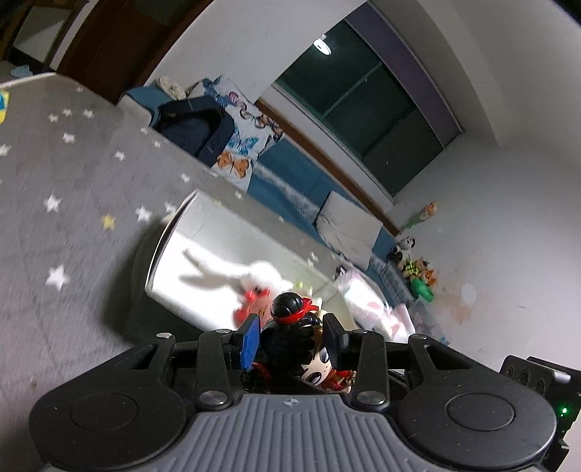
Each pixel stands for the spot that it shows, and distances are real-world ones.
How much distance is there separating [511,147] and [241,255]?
327.6 centimetres

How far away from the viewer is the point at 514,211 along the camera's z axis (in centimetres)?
188.8

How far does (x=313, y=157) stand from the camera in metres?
2.35

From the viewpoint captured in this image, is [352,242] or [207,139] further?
[352,242]

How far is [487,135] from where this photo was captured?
91.94 inches

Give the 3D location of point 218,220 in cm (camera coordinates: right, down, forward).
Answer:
(-9.9, -4.6, 35.0)

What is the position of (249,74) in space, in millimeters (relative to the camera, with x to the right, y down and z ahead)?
(-319, -1321, 1639)

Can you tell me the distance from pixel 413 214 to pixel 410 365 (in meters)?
3.12

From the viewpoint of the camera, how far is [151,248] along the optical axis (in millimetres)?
297

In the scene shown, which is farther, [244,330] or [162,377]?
[244,330]

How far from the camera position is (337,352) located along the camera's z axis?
113 mm

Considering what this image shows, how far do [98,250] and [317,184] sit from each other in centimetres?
201.9

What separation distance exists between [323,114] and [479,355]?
2706mm

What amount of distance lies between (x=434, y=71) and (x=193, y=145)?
2.71m

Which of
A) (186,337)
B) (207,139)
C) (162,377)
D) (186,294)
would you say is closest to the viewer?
(162,377)

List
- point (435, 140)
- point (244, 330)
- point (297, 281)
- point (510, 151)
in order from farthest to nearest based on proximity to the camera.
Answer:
point (435, 140), point (510, 151), point (297, 281), point (244, 330)

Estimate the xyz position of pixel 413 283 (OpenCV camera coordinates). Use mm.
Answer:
(1093, 260, 2289)

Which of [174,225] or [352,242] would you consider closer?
[174,225]

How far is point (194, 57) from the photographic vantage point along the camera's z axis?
146.2cm

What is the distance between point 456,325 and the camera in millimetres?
1974

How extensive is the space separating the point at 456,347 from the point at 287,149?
6.931 ft

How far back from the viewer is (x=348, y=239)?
7.261 feet

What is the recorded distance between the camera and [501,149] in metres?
2.20
